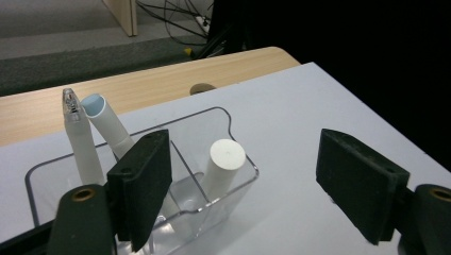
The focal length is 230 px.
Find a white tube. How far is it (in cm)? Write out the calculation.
Location: (100, 114)
Edges: (99, 130), (117, 117)
Size in pixels = √((117 - 99)² + (130 - 117)²) = 22 px
Actual size ≈ 1.2 cm
Depth = focal length × actual size / size in pixels = 230 × 1.2 / 22 = 12.5 cm
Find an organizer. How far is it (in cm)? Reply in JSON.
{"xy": [189, 215], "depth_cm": 13.8}
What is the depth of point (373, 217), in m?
0.070
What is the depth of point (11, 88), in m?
1.101
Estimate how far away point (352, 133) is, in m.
0.357
